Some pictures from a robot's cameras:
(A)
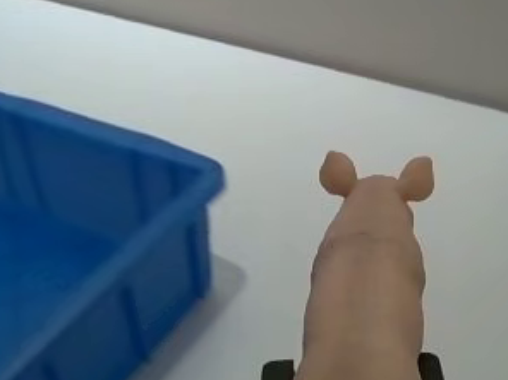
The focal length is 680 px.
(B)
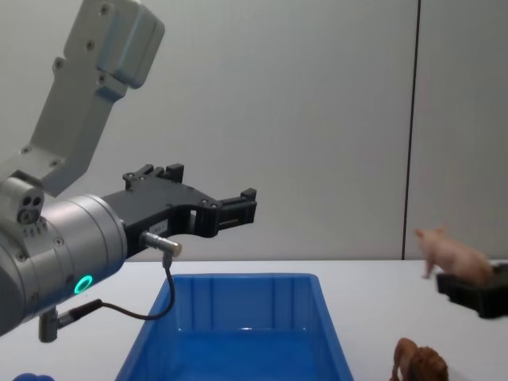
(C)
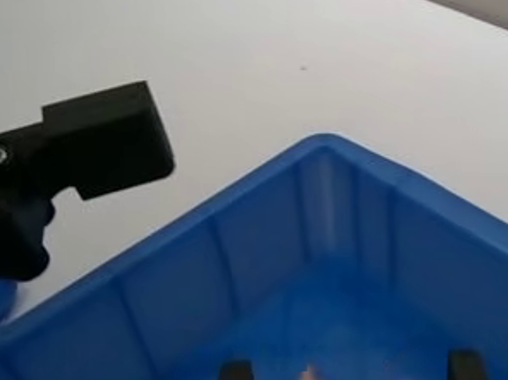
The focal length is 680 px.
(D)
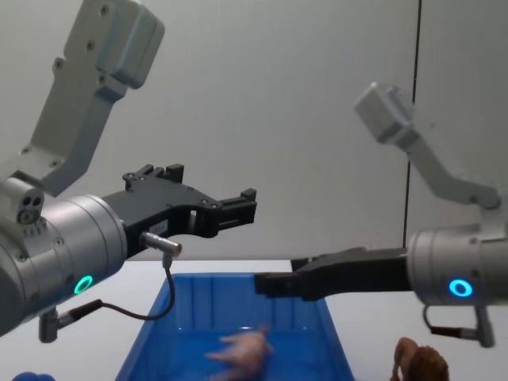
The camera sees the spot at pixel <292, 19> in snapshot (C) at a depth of 55.0 centimetres.
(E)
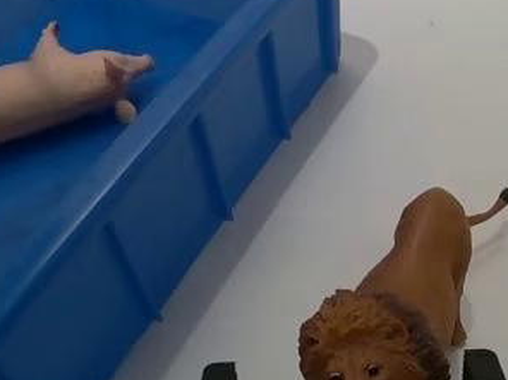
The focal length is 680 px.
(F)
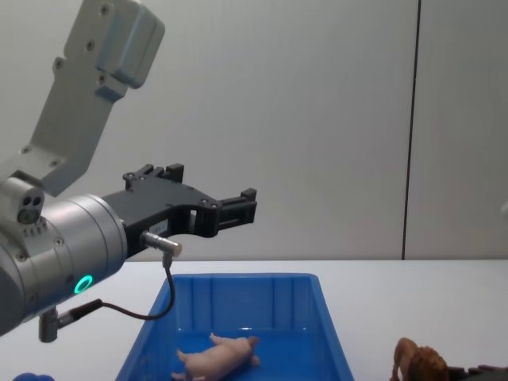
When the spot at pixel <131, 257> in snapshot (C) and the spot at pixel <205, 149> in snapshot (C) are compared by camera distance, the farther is the spot at pixel <205, 149> in snapshot (C).
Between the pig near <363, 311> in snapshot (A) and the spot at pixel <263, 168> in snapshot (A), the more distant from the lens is the spot at pixel <263, 168> in snapshot (A).
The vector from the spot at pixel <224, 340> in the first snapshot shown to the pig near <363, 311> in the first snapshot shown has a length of 18.7 centimetres.
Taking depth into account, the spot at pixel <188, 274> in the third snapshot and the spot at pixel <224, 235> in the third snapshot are 2.3 centimetres apart.
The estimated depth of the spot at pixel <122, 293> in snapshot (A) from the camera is 28.4 centimetres.
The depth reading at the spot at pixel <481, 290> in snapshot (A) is 35.3 centimetres.
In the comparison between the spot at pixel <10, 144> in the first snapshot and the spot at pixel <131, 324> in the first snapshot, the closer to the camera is the spot at pixel <131, 324> in the first snapshot.
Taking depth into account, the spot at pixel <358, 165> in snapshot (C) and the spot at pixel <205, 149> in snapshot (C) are 16.4 centimetres apart.
